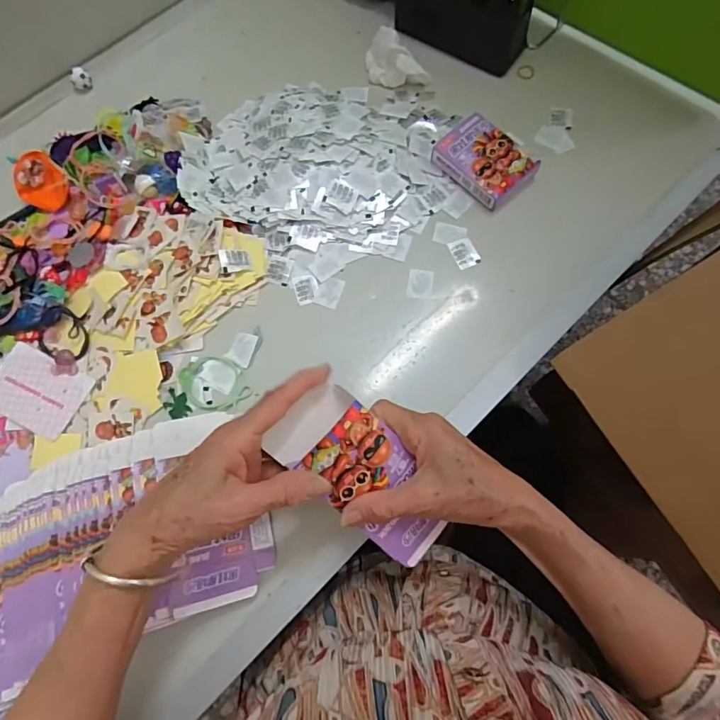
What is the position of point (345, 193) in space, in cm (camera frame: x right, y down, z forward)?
(-1.5, -16.7, 45.7)

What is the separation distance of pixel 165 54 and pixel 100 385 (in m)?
0.430

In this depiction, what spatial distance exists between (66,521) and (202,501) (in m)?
0.158

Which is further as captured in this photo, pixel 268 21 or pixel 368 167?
pixel 268 21

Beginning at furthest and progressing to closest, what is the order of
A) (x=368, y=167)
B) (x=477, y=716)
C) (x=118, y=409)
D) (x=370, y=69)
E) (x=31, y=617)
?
(x=370, y=69), (x=368, y=167), (x=118, y=409), (x=31, y=617), (x=477, y=716)

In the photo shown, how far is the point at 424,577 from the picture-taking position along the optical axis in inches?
15.89

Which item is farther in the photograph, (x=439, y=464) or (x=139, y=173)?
(x=139, y=173)

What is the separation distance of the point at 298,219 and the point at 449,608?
380mm

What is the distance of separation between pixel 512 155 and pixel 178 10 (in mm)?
477

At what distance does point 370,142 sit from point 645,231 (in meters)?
0.298

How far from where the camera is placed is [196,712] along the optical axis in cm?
34.5

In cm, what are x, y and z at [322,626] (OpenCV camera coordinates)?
(-3.2, 22.7, 38.8)

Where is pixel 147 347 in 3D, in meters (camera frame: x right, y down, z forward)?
(-0.199, -0.012, 0.426)

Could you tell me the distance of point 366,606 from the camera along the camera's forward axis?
389 millimetres

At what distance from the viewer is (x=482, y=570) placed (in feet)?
1.445

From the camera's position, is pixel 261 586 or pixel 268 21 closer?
pixel 261 586

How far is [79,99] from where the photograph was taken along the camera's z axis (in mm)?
545

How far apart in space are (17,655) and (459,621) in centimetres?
32.4

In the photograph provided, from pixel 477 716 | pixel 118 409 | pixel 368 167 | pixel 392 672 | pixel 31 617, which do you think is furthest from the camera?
pixel 368 167

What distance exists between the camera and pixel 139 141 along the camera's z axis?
0.488 meters

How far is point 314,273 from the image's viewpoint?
0.458m

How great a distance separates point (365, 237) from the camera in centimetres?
46.4

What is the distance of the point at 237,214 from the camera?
1.522 ft
